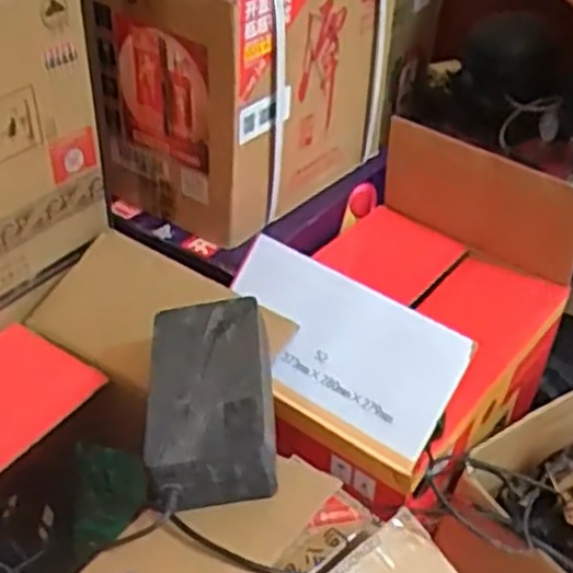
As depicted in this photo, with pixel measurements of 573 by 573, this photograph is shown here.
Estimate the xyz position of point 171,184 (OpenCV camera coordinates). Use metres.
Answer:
(-0.131, -0.116, 0.949)

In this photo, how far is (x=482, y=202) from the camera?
1.033 metres

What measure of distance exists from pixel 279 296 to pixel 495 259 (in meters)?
0.334

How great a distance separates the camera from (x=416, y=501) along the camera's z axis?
806mm

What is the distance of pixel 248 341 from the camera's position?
74.2 centimetres

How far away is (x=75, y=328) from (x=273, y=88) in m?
0.329

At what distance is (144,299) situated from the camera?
2.945ft

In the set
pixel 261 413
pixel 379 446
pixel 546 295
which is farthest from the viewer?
pixel 546 295

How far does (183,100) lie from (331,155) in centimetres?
23.8

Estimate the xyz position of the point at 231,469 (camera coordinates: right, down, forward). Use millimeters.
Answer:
(-45, 150, 666)

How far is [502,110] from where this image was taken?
149.3cm

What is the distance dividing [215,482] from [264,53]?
1.373 ft

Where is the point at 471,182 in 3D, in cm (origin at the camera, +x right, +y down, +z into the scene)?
(23.1, -12.9, 101.8)

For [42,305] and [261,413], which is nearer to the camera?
[261,413]

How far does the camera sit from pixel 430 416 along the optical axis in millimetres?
765

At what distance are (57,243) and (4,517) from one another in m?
0.293

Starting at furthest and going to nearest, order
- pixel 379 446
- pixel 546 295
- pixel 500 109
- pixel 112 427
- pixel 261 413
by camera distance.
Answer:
pixel 500 109
pixel 546 295
pixel 112 427
pixel 379 446
pixel 261 413

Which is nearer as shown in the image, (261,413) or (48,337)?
(261,413)

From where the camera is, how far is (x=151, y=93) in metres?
0.874

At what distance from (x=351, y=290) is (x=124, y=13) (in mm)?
350

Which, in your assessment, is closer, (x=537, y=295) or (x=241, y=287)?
(x=241, y=287)

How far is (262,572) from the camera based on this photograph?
63.7 cm

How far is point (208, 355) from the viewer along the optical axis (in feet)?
2.440
